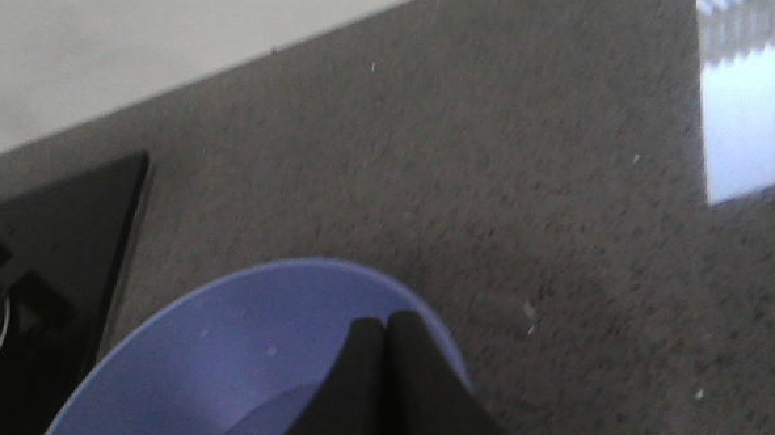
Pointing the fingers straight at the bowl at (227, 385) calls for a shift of 0.06 meters to the left and 0.10 meters down.
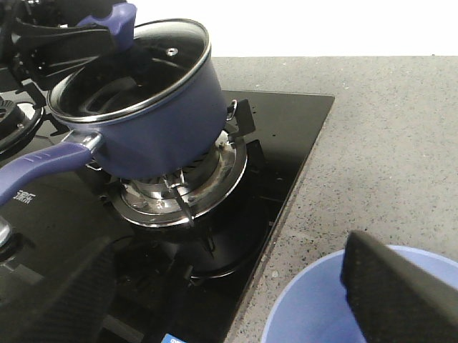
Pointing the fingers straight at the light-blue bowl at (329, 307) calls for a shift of 0.07 meters to the right and 0.11 meters down.
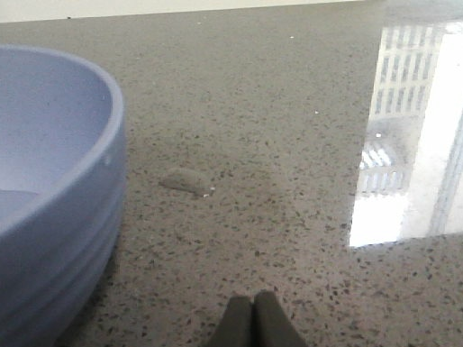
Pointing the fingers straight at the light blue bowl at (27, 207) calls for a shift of 0.05 meters to the left and 0.03 meters up.
